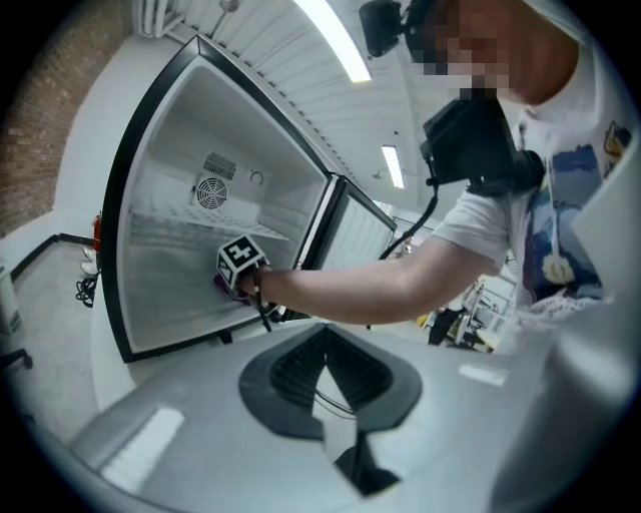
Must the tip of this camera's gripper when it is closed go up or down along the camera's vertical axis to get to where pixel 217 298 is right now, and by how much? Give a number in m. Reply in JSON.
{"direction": "down", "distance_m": 0.061}

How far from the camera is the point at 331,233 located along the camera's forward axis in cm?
37.5

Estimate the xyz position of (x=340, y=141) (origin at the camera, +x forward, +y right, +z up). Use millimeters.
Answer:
(2485, 362, 2092)

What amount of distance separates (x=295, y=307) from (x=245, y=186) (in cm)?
35.0

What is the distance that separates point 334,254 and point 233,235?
312mm

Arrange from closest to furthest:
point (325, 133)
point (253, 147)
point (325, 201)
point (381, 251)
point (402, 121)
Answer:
point (253, 147) → point (325, 201) → point (381, 251) → point (402, 121) → point (325, 133)

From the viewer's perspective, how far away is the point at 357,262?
519mm

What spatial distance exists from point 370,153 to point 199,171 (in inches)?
118.61

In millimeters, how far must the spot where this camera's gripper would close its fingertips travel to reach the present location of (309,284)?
132

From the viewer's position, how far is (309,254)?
14.75 inches

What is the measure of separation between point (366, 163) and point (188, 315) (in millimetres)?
3547

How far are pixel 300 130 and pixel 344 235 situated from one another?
8.985ft

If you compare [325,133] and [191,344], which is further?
[325,133]

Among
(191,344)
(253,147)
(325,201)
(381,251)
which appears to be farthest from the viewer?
(381,251)

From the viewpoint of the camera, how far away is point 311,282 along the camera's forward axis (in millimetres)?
241

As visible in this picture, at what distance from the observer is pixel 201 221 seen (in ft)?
0.667

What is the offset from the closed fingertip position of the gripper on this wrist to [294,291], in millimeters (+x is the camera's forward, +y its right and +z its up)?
(133, -51, -10)

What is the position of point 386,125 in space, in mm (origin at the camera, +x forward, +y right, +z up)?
(1631, 897, 1744)

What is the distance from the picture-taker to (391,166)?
2042mm

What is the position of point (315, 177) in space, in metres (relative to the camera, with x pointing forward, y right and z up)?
(0.357, -0.012, 0.187)

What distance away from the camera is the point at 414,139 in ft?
4.830

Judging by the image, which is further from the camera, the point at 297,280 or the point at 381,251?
the point at 381,251

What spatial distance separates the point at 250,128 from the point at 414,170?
9.684ft

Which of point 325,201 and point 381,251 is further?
point 381,251

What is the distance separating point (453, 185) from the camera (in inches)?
79.14

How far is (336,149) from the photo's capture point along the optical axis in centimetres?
281.7

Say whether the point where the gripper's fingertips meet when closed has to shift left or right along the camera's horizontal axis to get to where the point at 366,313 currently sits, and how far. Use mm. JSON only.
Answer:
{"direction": "right", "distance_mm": 60}
